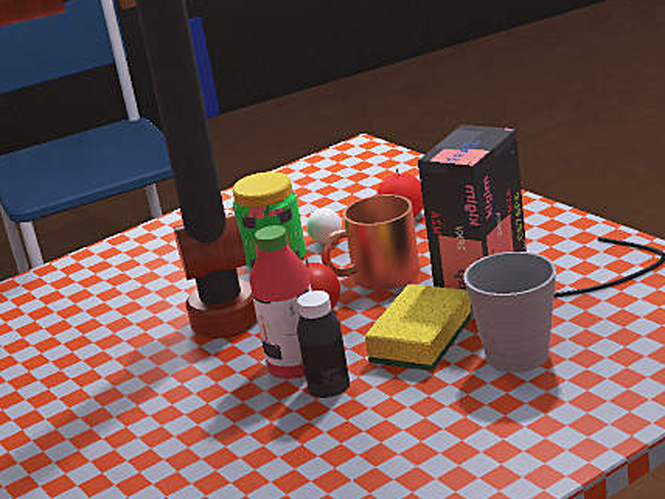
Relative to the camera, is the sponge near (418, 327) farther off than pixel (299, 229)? Nope.
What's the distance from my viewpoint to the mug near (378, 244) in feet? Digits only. 4.5
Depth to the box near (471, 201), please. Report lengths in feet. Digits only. 4.2
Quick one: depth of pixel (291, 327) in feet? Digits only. 4.0
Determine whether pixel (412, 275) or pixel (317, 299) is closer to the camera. pixel (317, 299)
